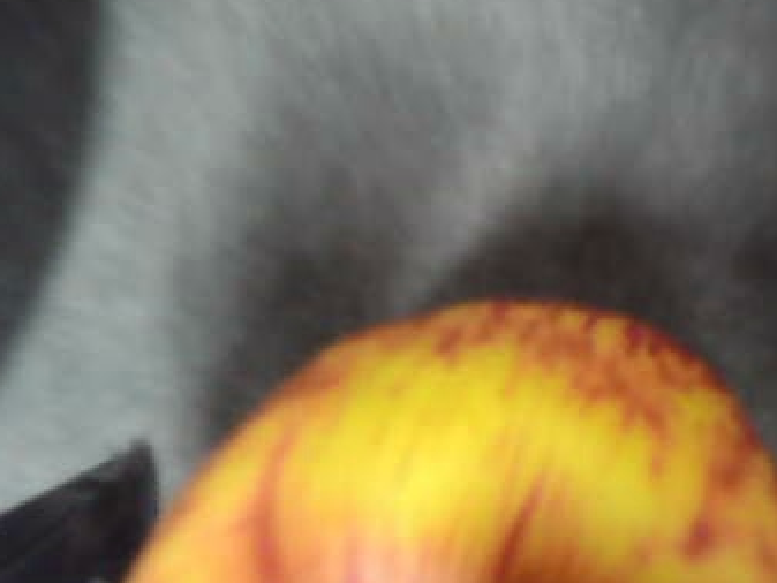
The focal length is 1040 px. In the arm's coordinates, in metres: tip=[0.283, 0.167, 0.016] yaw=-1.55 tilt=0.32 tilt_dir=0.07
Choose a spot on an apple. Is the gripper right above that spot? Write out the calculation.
Apple: pixel (485, 581)
Spot straight below the gripper: (522, 476)
Offset right in the picture ≈ -0.002 m
Offset up in the picture ≈ 0.006 m (as if seen from straight overhead; perspective puts the point's pixel below the landing spot)
Picture right, in the arm's axes = (cos(yaw), sin(yaw)) = (cos(-1.55), sin(-1.55)) = (0.021, -1.000)
Picture up, in the arm's axes = (-sin(yaw), cos(yaw)) = (1.000, 0.021)
Move = offset right · picture right + offset up · picture up = -0.002 · (0.021, -1.000) + 0.006 · (1.000, 0.021) = (0.006, 0.002) m
Target = tip + move = (0.283, 0.167) + (0.006, 0.002) = (0.289, 0.169) m
Distance to move = √(0.006² + 0.002²) = 0.006 m
Lined up (within 0.02 m)? 0.006 < 0.02, so yes
